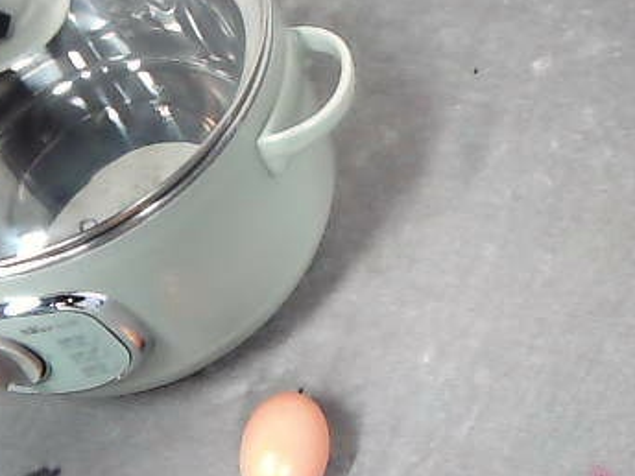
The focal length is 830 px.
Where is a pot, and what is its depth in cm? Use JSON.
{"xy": [229, 249], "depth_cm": 38.0}
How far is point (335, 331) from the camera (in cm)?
45.2
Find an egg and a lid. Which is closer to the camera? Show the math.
Egg: pixel (285, 452), depth: about 38.5 cm
Lid: pixel (119, 95), depth: about 48.1 cm
Comparison: 38.5 < 48.1
Answer: egg
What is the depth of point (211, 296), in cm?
39.0
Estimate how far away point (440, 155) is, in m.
0.493
